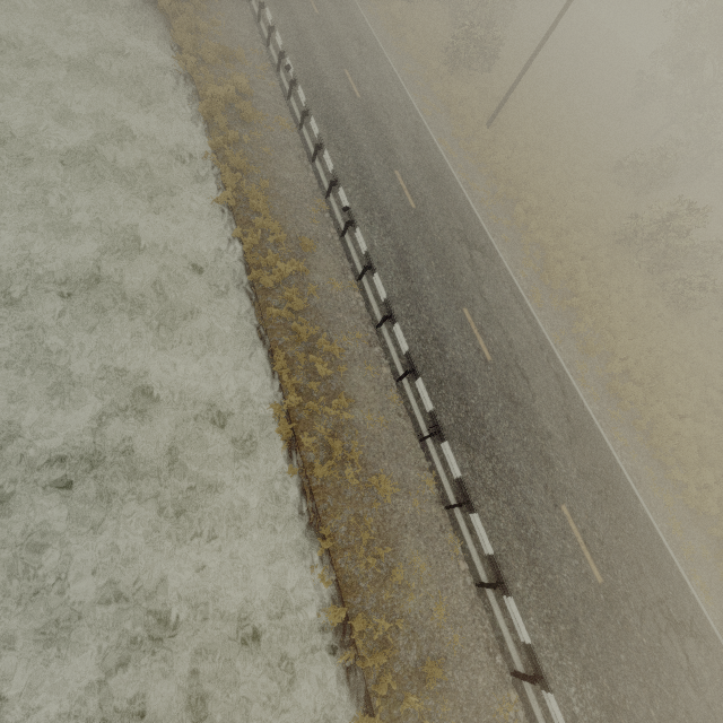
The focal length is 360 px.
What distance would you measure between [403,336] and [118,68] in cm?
1574

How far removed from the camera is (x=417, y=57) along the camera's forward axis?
74.5 ft

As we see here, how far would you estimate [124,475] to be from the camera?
8.68 meters

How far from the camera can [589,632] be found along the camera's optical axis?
987 centimetres

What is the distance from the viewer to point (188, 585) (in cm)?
817

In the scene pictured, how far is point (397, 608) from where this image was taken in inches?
348

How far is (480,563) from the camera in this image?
9.83m

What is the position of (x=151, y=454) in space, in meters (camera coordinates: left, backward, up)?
(5.25, -9.05, -2.33)

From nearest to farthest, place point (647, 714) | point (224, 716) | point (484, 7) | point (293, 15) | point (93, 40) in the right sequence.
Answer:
point (224, 716)
point (647, 714)
point (93, 40)
point (293, 15)
point (484, 7)

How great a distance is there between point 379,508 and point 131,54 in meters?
20.2

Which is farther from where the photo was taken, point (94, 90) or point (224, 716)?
point (94, 90)

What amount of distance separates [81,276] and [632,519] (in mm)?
18898

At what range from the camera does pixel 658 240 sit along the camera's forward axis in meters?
18.7

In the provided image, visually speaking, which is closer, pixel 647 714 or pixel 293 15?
pixel 647 714

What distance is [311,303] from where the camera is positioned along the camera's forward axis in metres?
12.0

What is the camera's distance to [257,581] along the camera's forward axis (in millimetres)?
8633

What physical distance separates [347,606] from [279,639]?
167cm

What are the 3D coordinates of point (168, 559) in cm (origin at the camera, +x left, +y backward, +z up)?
(440, -826, -453)

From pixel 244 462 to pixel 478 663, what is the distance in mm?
7669

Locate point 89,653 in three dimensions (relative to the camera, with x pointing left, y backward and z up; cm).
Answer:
(541, -720, -582)

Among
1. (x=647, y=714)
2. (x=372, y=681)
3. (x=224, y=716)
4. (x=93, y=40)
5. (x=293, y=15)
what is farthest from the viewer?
(x=293, y=15)

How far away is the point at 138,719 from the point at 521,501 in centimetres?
1036
